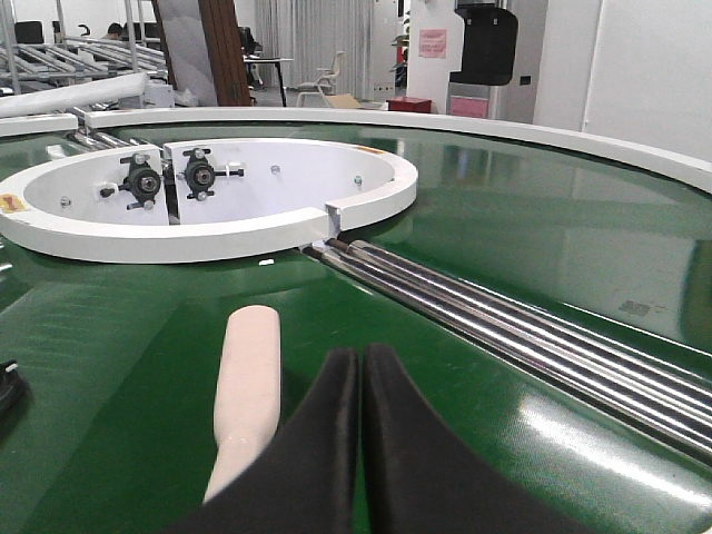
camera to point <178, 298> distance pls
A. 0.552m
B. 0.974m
A
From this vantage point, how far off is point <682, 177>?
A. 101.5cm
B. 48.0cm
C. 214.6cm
A
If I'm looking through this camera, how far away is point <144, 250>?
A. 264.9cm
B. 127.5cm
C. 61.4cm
C
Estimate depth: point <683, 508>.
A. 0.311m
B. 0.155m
A
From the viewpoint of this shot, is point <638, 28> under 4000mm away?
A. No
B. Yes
B
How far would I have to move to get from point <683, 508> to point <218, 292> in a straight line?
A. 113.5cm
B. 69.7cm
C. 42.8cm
C
